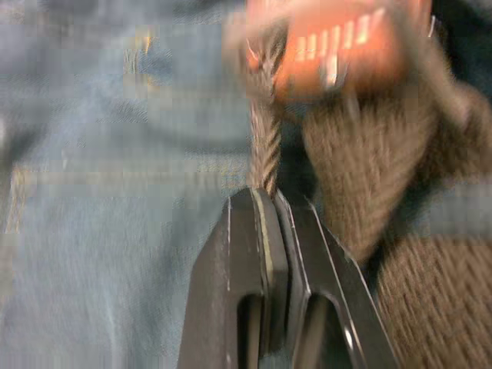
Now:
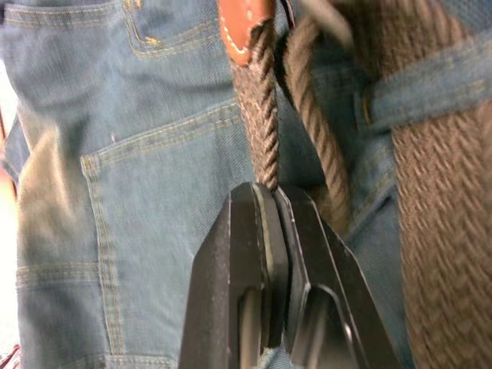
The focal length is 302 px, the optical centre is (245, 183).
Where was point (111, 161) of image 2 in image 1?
[52, 186]
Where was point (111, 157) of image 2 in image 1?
[54, 182]
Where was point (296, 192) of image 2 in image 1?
on the gripper
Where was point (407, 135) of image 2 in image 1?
moved
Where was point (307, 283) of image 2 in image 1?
on the gripper
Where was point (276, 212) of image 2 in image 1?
on the gripper
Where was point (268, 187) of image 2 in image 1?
on the gripper
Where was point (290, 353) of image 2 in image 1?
on the gripper
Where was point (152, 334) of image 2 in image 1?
out of view
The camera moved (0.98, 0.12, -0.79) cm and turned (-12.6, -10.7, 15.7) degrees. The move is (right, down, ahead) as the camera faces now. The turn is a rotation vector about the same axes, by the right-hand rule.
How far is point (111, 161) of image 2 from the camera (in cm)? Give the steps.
In image 1: (52, 186)
Lens distortion: small
Without the rotation = (52, 186) rotated by (12.6, 10.7, -15.7) degrees = (121, 163)
Shift in x = 121 - 111 = 10 px
Pixels from centre = 121 - 245 = -124 px
Depth = (focal length · move right - pixels from centre · move ahead) / shift = (302 · 0.98 - (-124) · (-0.79)) / 10 = (295.96 - 97.96) / 10 = 198 / 10 = 19.8 cm
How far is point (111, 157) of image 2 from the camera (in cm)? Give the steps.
In image 1: (54, 182)
Lens distortion: small
Without the rotation = (54, 182) rotated by (12.6, 10.7, -15.7) degrees = (121, 159)
Shift in x = 121 - 111 = 10 px
Pixels from centre = 121 - 245 = -124 px
Depth = (focal length · move right - pixels from centre · move ahead) / shift = (302 · 0.98 - (-124) · (-0.79)) / 10 = (295.96 - 97.96) / 10 = 198 / 10 = 19.8 cm
